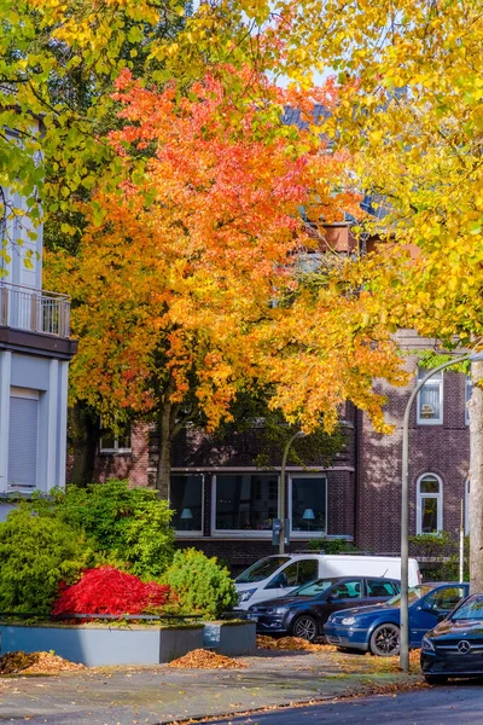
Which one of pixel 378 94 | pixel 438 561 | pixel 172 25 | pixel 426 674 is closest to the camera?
pixel 378 94

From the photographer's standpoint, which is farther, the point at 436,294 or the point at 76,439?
the point at 76,439

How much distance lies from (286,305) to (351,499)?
15.0m

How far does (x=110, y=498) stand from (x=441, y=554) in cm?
2359

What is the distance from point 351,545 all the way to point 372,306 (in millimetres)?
27664

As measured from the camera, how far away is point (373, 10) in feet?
52.7

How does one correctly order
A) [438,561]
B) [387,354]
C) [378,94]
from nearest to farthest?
[378,94] → [387,354] → [438,561]

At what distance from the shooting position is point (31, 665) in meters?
22.2

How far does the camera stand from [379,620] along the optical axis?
2834 cm

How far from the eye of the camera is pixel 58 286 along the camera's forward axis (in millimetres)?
35969

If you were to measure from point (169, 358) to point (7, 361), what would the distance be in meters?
7.80

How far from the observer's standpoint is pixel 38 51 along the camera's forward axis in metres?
39.0

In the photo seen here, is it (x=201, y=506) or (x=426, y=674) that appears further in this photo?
(x=201, y=506)

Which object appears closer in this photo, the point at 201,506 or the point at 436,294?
the point at 436,294

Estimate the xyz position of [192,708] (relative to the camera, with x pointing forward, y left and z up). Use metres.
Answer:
(17.66, 0.61, -4.28)

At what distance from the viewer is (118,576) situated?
23703 mm

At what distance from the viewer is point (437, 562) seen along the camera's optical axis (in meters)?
47.9

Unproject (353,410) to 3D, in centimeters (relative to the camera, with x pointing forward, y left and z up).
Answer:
(4916, -385, -164)

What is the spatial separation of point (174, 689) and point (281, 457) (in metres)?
29.8

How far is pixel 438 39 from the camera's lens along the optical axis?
1627cm

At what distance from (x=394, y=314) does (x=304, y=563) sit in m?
20.0

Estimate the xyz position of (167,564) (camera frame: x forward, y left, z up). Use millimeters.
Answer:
(26516, 1381, -3760)

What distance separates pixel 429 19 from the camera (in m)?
16.0
